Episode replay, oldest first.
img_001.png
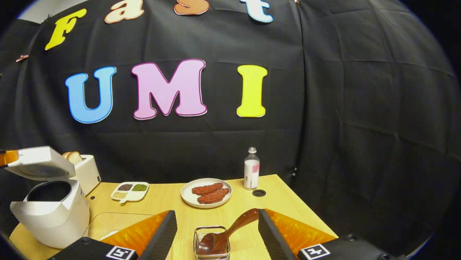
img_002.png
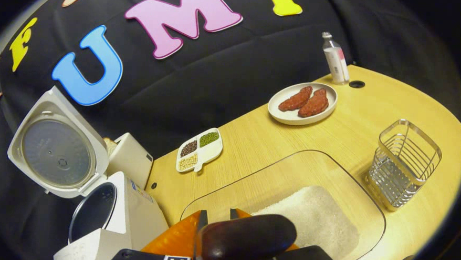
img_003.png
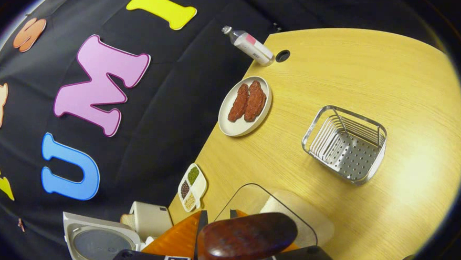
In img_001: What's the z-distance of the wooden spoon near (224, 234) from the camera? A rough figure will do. 11 in
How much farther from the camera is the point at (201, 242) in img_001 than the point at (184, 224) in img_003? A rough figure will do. 7 in
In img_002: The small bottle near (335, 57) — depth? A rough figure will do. 15 in
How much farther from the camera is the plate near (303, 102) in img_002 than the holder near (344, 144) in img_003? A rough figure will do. 9 in
